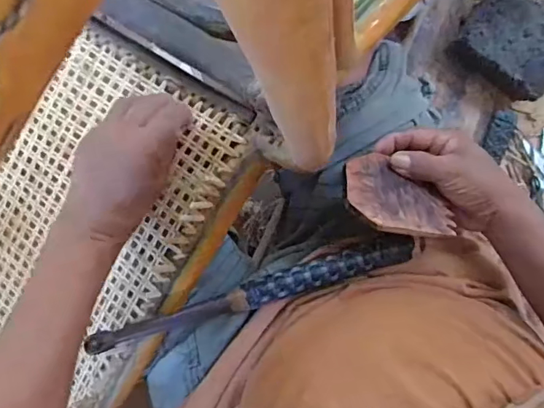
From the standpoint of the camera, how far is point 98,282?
380 mm

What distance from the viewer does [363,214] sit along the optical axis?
39.3cm

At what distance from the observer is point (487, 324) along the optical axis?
1.336 ft

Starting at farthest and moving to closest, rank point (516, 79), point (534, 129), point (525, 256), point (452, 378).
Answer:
point (534, 129)
point (516, 79)
point (525, 256)
point (452, 378)

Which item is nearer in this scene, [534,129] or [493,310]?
[493,310]

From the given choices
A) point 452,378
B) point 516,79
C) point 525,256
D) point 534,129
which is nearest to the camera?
point 452,378

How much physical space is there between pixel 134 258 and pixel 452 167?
0.959 feet

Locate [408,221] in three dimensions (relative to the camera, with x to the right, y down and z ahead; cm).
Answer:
(11.1, 1.4, 40.0)

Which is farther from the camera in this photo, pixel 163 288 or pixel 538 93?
pixel 538 93

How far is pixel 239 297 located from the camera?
424mm

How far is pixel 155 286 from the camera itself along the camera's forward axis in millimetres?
439

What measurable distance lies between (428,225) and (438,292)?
6.8 cm

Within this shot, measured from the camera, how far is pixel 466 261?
49.2 centimetres

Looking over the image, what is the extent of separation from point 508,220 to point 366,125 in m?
0.149

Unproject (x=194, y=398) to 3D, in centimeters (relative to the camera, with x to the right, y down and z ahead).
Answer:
(-7.0, 17.6, 44.2)

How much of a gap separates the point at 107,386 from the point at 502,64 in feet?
1.748

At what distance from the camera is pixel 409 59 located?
60.3cm

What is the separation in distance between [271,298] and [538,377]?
0.212m

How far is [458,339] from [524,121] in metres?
0.369

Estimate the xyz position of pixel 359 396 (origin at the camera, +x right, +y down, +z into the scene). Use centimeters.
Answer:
(5.8, 12.7, 32.5)

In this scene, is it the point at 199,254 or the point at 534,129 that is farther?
the point at 534,129

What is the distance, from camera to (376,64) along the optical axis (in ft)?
1.505

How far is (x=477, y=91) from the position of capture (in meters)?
0.603
